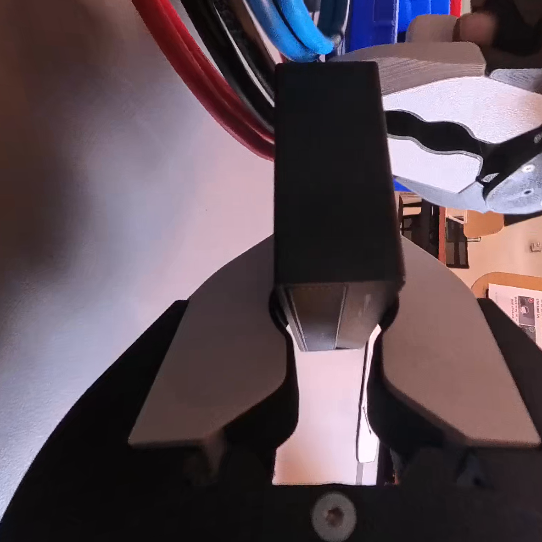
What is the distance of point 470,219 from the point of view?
2086 mm

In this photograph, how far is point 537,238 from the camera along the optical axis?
14.354ft

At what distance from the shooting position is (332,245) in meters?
0.065

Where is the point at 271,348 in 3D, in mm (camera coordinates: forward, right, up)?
(82, 1, -16)

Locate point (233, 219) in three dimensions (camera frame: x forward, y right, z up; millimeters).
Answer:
(183, -16, 25)

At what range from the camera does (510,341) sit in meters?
0.074

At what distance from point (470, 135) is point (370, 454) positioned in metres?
0.498

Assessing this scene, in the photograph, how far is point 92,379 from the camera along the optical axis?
11.9 centimetres

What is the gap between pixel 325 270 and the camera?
0.210ft

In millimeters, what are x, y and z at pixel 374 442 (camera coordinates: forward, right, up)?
(563, 164, -264)

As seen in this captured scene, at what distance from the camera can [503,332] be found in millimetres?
76

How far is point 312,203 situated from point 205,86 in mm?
53

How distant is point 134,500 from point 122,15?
0.432 feet

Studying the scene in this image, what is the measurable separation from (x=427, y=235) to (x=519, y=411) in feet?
6.993

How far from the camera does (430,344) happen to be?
0.252 feet

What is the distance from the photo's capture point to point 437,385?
0.224 ft
